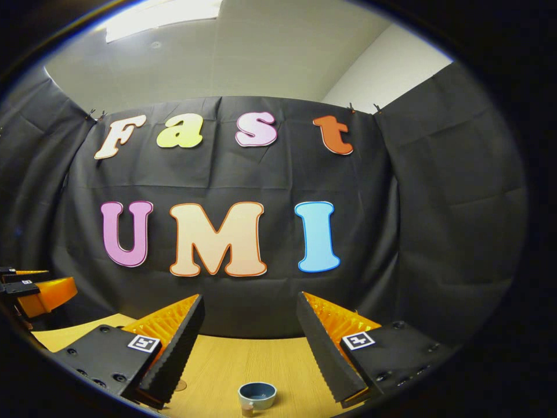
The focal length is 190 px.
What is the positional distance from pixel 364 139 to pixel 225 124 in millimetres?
755

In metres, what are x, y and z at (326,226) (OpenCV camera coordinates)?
(0.192, 0.077, 0.716)

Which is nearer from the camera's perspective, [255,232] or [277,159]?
[255,232]

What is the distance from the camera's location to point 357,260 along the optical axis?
699 millimetres

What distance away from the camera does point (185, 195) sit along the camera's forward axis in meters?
0.645

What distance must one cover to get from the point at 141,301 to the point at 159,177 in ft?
1.936

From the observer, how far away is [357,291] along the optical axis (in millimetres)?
682

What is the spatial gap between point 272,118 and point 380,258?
2.970 feet

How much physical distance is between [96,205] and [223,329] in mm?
768

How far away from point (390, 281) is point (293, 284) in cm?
48.0

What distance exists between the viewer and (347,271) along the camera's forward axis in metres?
0.683

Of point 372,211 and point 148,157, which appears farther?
point 372,211

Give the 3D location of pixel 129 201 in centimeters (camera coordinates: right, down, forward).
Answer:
(-56.3, -3.9, 54.5)

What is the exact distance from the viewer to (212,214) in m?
0.656

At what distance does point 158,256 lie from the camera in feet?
1.893

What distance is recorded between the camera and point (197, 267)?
1.980ft

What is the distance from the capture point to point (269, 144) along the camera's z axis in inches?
31.48

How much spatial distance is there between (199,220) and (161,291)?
369mm

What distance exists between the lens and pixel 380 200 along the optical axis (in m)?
0.793

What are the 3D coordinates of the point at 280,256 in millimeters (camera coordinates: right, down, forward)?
(10, 196, 665)

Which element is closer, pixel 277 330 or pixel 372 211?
pixel 277 330
